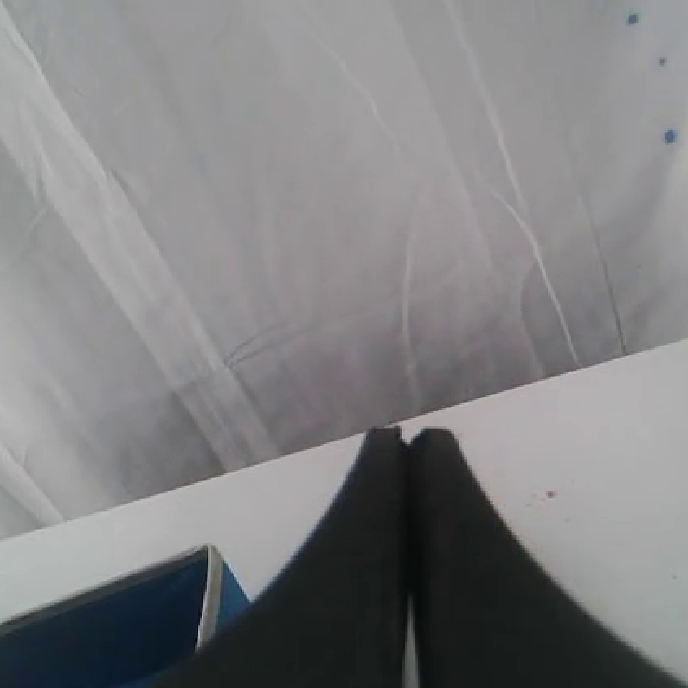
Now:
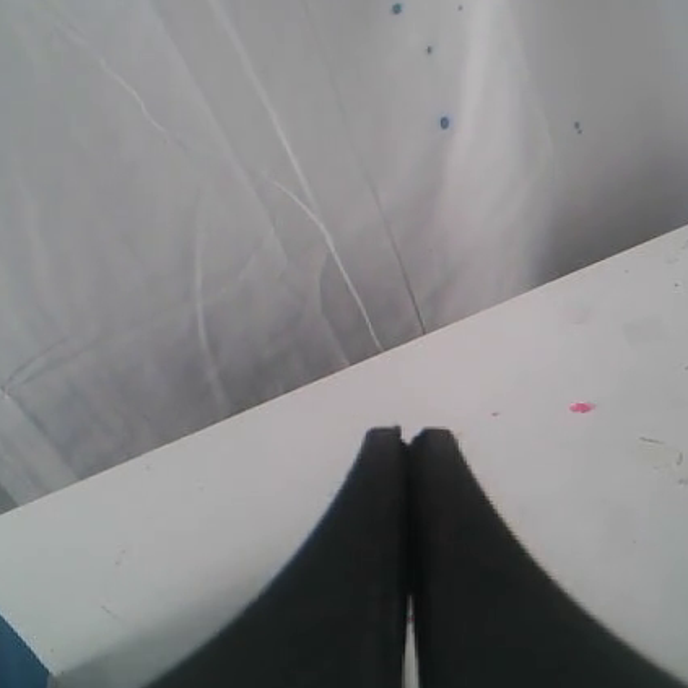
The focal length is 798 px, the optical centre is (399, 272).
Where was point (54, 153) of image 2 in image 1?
[290, 151]
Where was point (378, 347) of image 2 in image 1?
[575, 361]
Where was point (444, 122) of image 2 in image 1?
[670, 136]
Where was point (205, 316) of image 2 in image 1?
[409, 313]
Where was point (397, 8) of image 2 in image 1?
[633, 19]
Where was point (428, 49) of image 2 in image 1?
[660, 61]
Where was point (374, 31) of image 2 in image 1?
[606, 42]
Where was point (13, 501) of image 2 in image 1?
[222, 465]
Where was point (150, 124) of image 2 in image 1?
[378, 128]
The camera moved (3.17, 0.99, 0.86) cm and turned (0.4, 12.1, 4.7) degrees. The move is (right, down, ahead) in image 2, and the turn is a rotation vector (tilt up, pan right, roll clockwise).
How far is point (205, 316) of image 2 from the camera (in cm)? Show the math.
Same point in image 1: (409, 313)
Lens distortion: small
Without the rotation = (409, 313) rotated by (-0.4, -12.1, -4.7) degrees = (242, 326)
Disparity in x = 242 - 205 = 37 px
Pixels from centre = 242 - 399 = -157 px
Depth = (focal length * move right - pixels from centre * move ahead) / disparity = (798 * 3.17 - (-157) * 0.86) / 37 = (2529.66 - (-135.02)) / 37 = 2664.68 / 37 = 72.0 cm
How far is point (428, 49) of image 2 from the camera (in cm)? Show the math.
Same point in image 1: (660, 61)
Lens distortion: small
Without the rotation = (660, 61) rotated by (-0.4, -12.1, -4.7) degrees = (466, 63)
Disparity in x = 466 - 428 = 38 px
Pixels from centre = 466 - 399 = 67 px
Depth = (focal length * move right - pixels from centre * move ahead) / disparity = (798 * 3.17 - 67 * 0.86) / 38 = (2529.66 - 57.62) / 38 = 2472.04 / 38 = 65.1 cm
